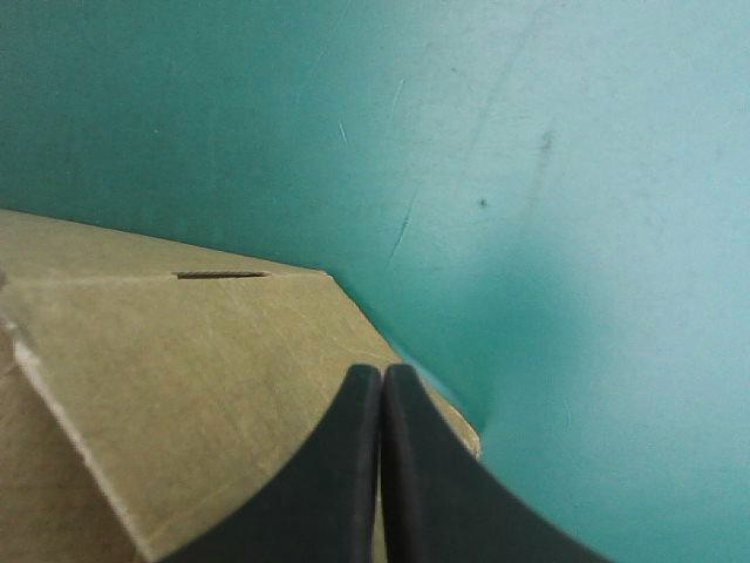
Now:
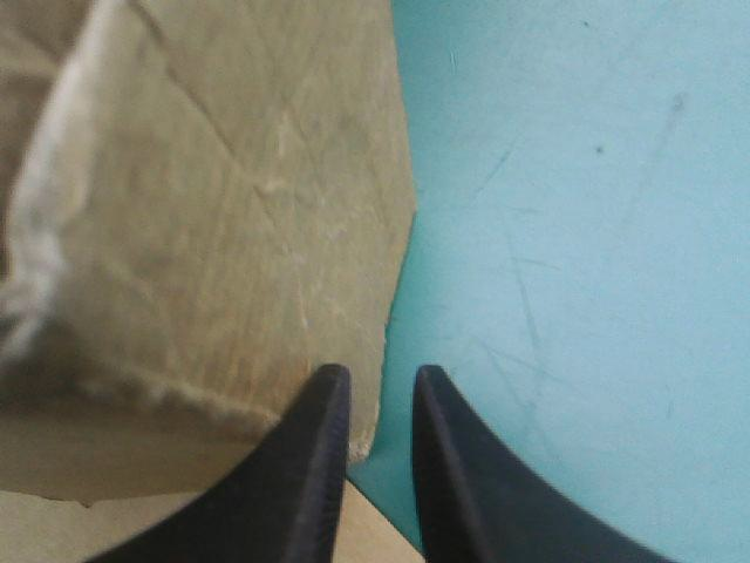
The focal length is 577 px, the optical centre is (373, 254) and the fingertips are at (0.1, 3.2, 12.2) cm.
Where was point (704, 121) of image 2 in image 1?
[571, 156]
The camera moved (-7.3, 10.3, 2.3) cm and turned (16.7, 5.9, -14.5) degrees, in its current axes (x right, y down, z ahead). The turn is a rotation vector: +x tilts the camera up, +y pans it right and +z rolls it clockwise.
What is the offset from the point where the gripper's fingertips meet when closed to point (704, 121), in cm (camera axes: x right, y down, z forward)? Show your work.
In image 1: (571, 156)
Lens distortion: small
Without the rotation = (571, 156) rotated by (-16.7, -5.9, 14.5) degrees = (504, 368)
Parallax in y = 368 - 121 = 247 px
Pixels from centre = 368 - 254 = 114 px
Depth = (focal length * move down - pixels from centre * move ahead) / parallax = (577 * 10.3 - 114 * 2.3) / 247 = (5943.1 - 262.2) / 247 = 5680.9 / 247 = 23.0 cm
Right of the camera ~ 13.0 cm
Down from the camera ~ -5.2 cm
From the fingertips = (right, down, depth) - fingertips = (13.0, -5.2, 23.0) - (0.1, 3.2, 12.2) = (12.9, -8.4, 10.8) cm
If I closed now, would that point be between the fingertips? no
